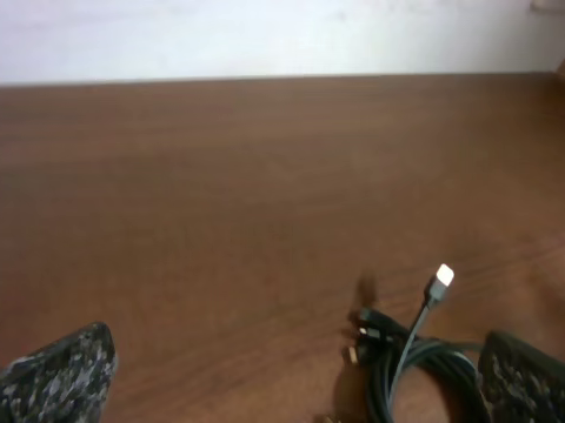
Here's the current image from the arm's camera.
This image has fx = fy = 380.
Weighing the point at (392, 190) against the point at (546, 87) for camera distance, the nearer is the point at (392, 190).
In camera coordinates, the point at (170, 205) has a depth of 15 inches.
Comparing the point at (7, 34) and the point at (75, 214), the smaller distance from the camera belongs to the point at (75, 214).
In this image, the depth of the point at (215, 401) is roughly 11 inches.
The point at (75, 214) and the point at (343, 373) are 11 inches apart.
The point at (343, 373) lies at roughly 12 inches from the camera.
